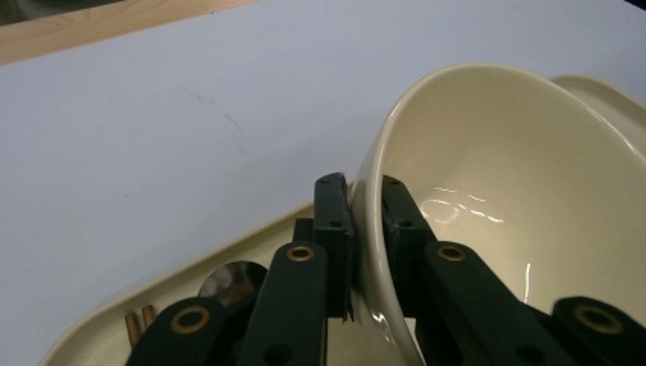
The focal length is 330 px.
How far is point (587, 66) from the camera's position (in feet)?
0.930

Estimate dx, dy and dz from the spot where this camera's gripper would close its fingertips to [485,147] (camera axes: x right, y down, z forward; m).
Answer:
(0.052, -0.021, 0.011)

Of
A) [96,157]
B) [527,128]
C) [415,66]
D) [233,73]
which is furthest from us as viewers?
[415,66]

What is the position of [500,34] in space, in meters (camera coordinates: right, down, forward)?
(0.163, -0.137, 0.302)

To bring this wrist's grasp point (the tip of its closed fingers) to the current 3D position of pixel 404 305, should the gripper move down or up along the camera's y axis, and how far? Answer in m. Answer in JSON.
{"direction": "down", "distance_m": 0.019}

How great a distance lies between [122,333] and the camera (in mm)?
138

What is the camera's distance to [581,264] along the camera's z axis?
0.112 m

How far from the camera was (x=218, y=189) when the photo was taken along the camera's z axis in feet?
0.615

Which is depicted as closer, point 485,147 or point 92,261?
point 485,147

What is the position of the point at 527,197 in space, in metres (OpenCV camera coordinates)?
(0.080, 0.006, 0.129)

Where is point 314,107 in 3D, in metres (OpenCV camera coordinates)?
(-0.006, -0.053, 0.230)

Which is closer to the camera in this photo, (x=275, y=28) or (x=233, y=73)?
(x=233, y=73)

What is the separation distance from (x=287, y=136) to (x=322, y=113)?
1.24 inches

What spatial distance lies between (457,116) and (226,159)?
5.36 inches

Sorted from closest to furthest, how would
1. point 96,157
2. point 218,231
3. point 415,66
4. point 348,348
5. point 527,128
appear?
point 527,128 → point 348,348 → point 218,231 → point 96,157 → point 415,66

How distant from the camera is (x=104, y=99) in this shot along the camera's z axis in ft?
0.724

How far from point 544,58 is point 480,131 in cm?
23.2

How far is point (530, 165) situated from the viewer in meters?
0.122

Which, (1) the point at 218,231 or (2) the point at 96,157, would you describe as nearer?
(1) the point at 218,231

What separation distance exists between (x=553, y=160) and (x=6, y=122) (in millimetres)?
293

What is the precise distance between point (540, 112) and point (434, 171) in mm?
42

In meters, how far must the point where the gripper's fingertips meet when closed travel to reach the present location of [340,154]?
0.097

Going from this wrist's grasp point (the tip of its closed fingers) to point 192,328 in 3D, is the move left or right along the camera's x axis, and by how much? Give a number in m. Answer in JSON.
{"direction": "left", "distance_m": 0.031}

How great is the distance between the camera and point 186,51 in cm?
25.6

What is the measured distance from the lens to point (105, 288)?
0.500 ft

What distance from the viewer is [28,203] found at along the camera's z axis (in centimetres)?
17.4
